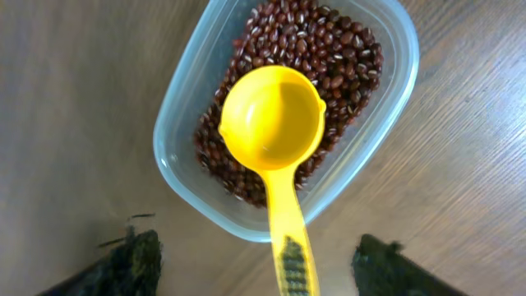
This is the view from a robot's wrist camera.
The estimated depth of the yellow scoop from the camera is 18 centimetres.
